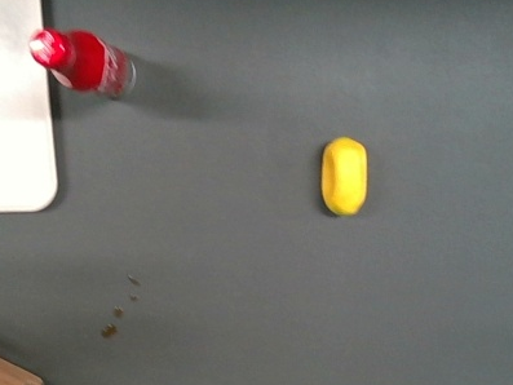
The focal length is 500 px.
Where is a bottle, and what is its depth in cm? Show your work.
Position in the image: (84, 63)
Edge pixels: (67, 85), (96, 36)
Size in pixels = sqrt((96 - 67)^2 + (85 - 36)^2) = 57 px
Physical size ≈ 5.0 cm
Depth = focal length * physical size / size in pixels = 500 * 5.0 / 57 = 43.9 cm
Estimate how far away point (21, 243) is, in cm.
59.1
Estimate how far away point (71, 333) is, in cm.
61.6
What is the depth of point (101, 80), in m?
0.439
